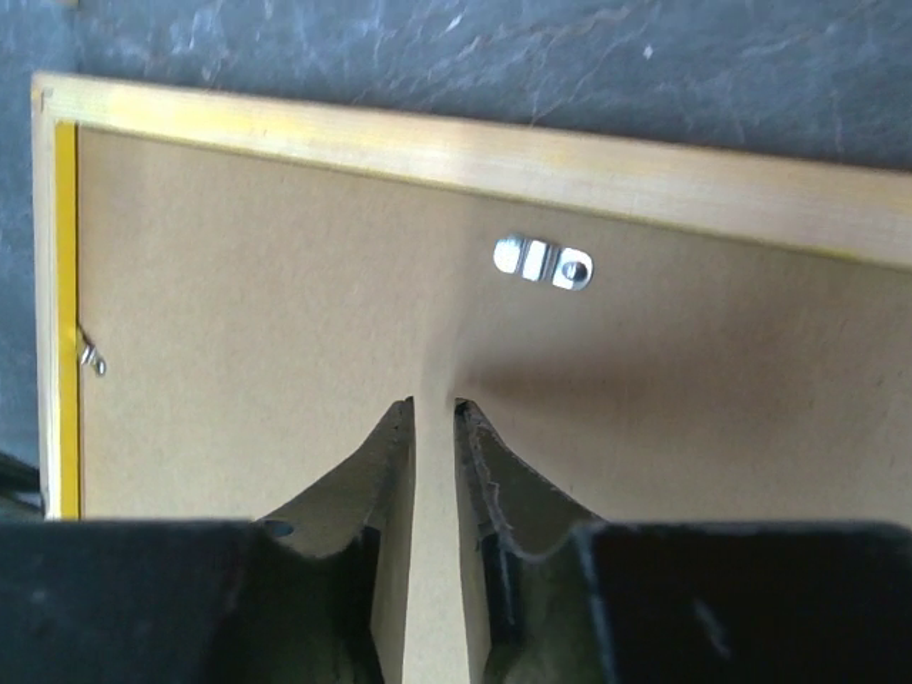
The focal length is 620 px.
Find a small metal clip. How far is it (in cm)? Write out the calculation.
Pixel: (529, 257)
Edge pixels: (495, 250), (592, 274)
Apparent size = sqrt((592 - 495)**2 + (274 - 250)**2) = 100 px
Actual size ~ 2.4 cm
Depth = focal length * actual size / apparent size = 620 * 2.4 / 100 = 14.9 cm
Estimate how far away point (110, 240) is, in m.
0.223
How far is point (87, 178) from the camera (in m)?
0.223
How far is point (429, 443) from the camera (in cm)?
17.2
